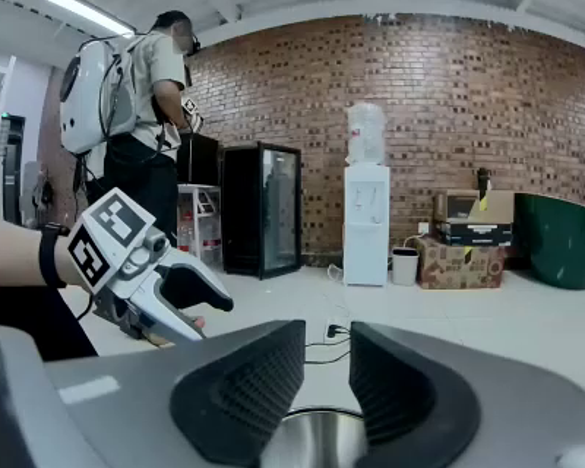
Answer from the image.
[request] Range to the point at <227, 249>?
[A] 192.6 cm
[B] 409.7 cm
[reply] A
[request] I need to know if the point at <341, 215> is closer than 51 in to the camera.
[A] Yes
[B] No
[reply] B
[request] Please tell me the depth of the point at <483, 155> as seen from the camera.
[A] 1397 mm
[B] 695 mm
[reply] A
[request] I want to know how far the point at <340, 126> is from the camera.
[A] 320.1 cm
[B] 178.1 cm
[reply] B
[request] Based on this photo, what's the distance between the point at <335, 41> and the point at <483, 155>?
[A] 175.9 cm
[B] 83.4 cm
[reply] A
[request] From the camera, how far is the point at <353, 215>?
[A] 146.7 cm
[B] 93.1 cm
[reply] A
